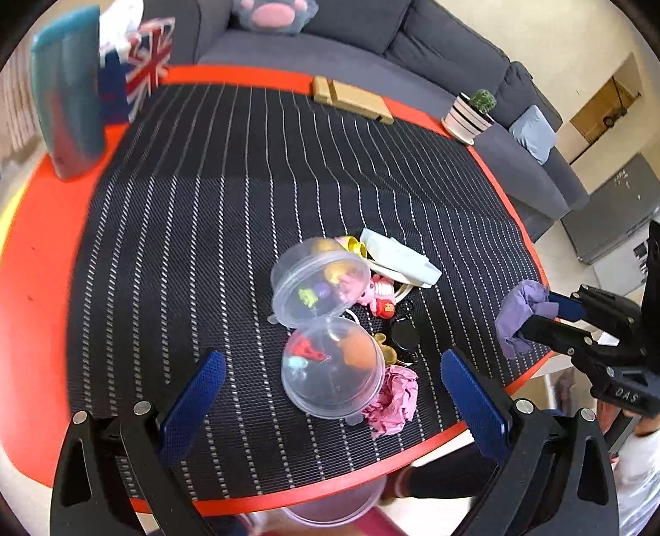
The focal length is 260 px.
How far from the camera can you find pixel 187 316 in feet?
0.468

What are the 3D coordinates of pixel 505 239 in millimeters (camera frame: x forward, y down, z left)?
(342, -48, -274)

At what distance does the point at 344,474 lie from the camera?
0.418ft

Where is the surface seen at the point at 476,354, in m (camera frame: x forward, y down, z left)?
(0.212, 0.081, -0.139)

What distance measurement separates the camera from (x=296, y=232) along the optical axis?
20.0cm

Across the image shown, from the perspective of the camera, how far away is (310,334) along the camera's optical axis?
14.2 centimetres

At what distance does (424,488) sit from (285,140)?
610 millimetres

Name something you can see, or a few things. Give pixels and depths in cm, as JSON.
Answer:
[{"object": "black mat", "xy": [203, 204], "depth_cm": 17.9}, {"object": "pink paper wad", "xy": [393, 399], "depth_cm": 12.9}]

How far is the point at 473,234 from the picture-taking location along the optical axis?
30.0 cm

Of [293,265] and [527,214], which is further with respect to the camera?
[527,214]

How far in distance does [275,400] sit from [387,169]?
26.7 cm

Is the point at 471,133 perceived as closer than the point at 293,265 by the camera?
No

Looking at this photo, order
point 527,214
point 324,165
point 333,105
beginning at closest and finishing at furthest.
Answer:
point 324,165 → point 333,105 → point 527,214

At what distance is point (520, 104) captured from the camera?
96.0 cm

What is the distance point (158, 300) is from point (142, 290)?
0.047 feet

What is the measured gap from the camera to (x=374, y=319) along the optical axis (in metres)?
0.191

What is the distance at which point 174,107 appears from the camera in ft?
0.731

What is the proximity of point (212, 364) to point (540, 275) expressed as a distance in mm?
483
